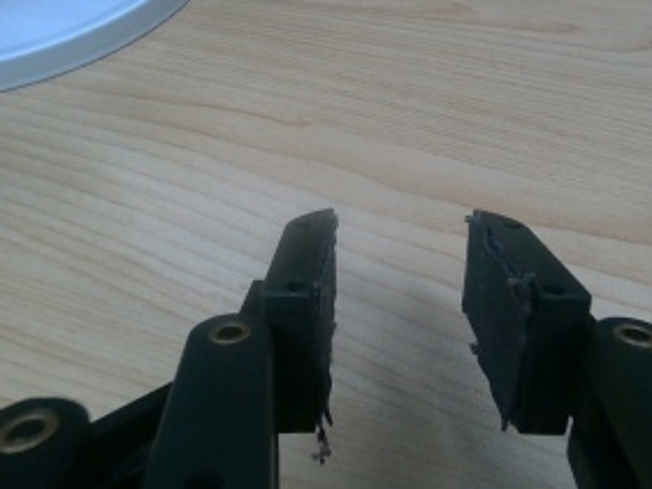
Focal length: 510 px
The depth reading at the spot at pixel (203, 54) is 8.2 inches.
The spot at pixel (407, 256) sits 5.9 inches from the camera.
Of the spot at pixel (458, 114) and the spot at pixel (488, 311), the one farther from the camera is the spot at pixel (458, 114).
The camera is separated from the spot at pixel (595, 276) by 5.6 inches.
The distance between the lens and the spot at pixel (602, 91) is 7.3 inches.
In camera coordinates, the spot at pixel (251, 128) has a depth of 7.2 inches.
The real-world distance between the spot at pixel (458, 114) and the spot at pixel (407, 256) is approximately 2.6 inches.
